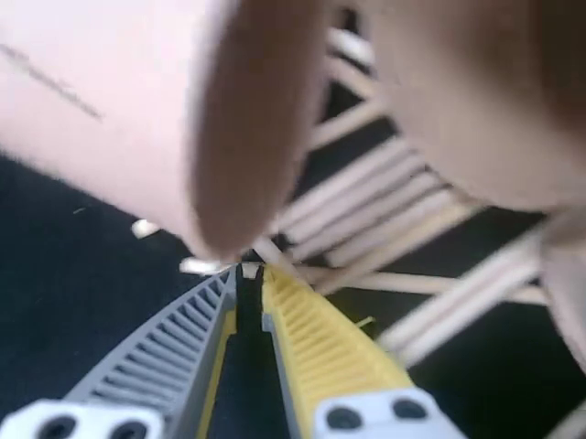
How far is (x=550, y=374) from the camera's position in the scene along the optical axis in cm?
12.9

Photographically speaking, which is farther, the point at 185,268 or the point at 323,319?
the point at 185,268

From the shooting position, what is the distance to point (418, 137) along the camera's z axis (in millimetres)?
131

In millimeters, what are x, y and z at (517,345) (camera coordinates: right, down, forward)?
(73, 41, 130)

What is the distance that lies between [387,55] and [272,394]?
0.371 feet

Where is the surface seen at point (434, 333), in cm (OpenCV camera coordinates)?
(4.7, 3.7, 13.0)

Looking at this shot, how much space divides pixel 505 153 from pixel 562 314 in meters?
0.053

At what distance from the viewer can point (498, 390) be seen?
5.09 inches

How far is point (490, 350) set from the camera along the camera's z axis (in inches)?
5.14

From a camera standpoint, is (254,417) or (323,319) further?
(254,417)

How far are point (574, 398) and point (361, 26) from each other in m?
0.137

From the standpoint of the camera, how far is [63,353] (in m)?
0.137

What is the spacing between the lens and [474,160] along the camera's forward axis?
130 millimetres

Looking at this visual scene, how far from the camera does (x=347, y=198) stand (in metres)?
0.135

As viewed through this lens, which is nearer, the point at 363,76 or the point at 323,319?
the point at 323,319

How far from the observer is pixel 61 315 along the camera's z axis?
0.453 feet

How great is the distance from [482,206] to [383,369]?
0.239 feet

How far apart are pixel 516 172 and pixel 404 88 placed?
1.71 inches

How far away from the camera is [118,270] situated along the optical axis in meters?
0.139

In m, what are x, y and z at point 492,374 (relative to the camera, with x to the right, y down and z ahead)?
(0.065, 0.050, 0.130)

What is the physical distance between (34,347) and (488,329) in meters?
0.146
